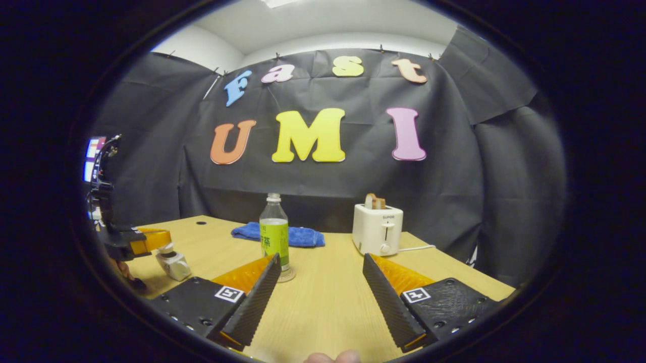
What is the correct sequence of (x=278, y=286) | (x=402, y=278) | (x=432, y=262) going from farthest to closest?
(x=432, y=262), (x=278, y=286), (x=402, y=278)

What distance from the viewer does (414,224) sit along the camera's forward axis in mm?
636

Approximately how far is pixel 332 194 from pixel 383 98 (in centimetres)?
64.3

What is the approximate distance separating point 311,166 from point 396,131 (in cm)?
44.0

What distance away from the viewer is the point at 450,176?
579mm

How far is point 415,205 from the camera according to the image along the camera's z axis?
63.3 cm

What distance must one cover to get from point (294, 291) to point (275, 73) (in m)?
1.38

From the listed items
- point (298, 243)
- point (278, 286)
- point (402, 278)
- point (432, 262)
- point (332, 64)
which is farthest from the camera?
point (332, 64)

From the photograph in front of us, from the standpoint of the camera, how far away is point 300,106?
79.1 centimetres

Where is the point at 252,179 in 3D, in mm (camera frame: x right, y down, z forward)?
(-374, -35, 770)

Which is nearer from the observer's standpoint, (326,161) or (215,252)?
(215,252)

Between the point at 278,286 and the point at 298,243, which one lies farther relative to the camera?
the point at 298,243

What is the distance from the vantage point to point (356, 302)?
0.22m

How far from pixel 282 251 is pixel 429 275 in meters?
0.36

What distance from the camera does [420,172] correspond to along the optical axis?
0.62 meters

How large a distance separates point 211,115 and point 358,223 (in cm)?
133.0

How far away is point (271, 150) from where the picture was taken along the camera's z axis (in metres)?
0.78

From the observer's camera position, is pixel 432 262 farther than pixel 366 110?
No

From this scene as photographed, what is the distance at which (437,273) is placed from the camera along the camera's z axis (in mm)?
275

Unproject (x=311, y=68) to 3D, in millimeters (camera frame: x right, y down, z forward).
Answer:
(-97, -920, 830)

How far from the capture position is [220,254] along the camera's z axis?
1.194 feet

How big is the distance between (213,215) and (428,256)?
111.2cm

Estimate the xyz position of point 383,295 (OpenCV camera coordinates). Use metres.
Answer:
(0.039, 0.084, 0.079)
